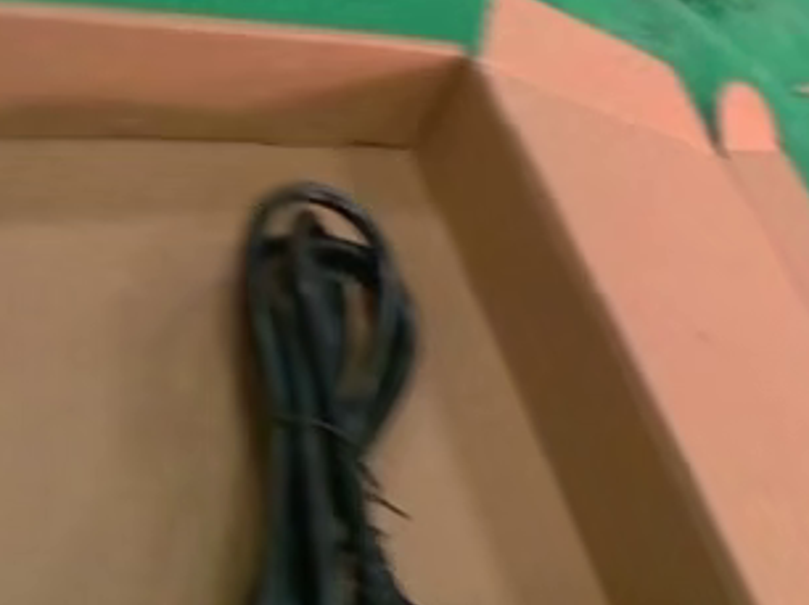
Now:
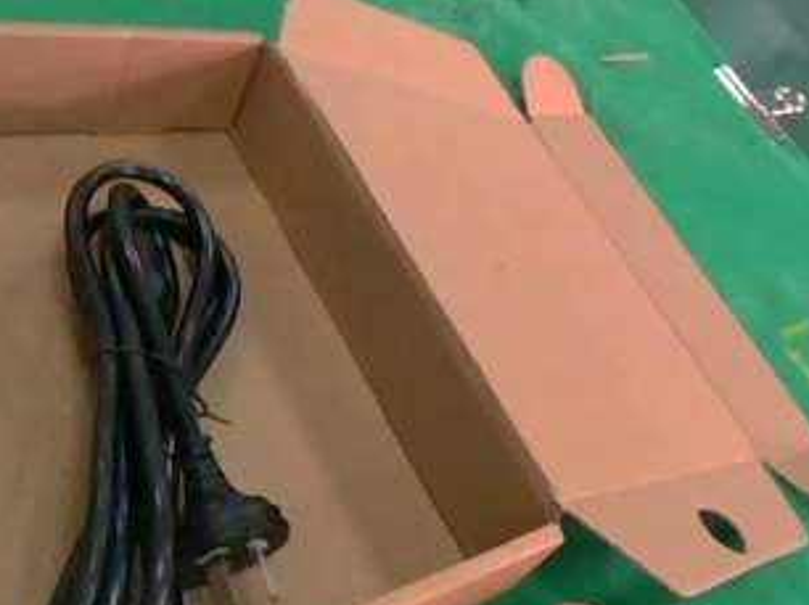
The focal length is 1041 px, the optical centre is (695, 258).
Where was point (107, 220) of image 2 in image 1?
[284, 252]
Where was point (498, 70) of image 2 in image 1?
[694, 95]
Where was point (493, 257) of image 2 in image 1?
[696, 322]
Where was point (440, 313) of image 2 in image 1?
[646, 393]
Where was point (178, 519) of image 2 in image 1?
out of view
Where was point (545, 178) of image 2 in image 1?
[741, 224]
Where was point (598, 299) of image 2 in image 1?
[799, 374]
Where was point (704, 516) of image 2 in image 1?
out of view
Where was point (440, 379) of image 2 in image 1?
[638, 470]
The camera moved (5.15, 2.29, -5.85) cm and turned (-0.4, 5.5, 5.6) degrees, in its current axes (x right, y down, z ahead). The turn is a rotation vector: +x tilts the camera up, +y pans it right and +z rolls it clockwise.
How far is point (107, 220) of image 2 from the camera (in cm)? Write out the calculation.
Same point in image 1: (284, 252)
Lens distortion: small
Without the rotation = (284, 252) rotated by (0.4, -5.5, -5.6) degrees = (165, 291)
Parallax in y = 291 - 220 = 71 px
Pixels from centre = 291 - 258 = 33 px
Depth = (focal length * move down - pixels from centre * move ahead) / parallax = (1041 * 2.29 - 33 * (-5.85)) / 71 = (2383.89 - (-193.05)) / 71 = 2576.94 / 71 = 36.3 cm
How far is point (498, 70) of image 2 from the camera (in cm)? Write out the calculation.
Same point in image 1: (694, 95)
Lens distortion: small
Without the rotation = (694, 95) rotated by (0.4, -5.5, -5.6) degrees = (577, 92)
Parallax in x = 577 - 498 = 79 px
Pixels from centre = 577 - 695 = -118 px
Depth = (focal length * move right - pixels from centre * move ahead) / parallax = (1041 * 5.15 - (-118) * (-5.85)) / 79 = (5361.15 - 690.3) / 79 = 4670.85 / 79 = 59.1 cm
